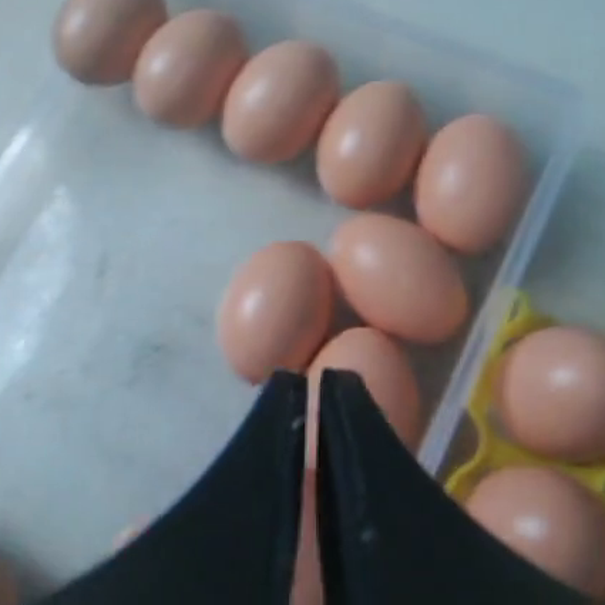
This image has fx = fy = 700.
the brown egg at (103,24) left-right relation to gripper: left
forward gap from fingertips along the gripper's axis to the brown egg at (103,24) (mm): 207
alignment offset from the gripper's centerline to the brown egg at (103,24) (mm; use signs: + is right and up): [-87, 50]
